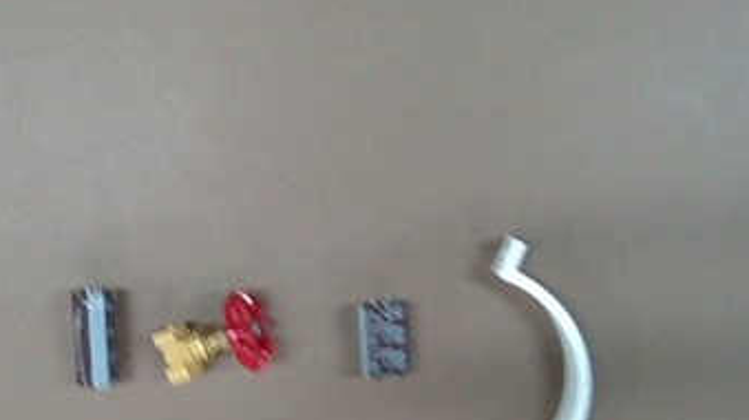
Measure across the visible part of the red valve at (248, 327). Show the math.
Real size ≈ 4.9 cm
Edge pixels: (248, 292), (248, 370)
Size in pixels = 370 − 292 = 78 px
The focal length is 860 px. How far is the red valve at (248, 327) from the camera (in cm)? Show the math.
Distance from the camera = focal length × real size ÷ size in pixels = 860 × 4.9 ÷ 78 = 54.0 cm
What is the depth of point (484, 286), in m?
0.556
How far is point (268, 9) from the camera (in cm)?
53.4
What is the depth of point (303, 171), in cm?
54.9
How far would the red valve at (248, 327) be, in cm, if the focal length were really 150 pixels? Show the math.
Distance from the camera = focal length × real size ÷ size in pixels = 150 × 4.9 ÷ 78 = 9.4 cm
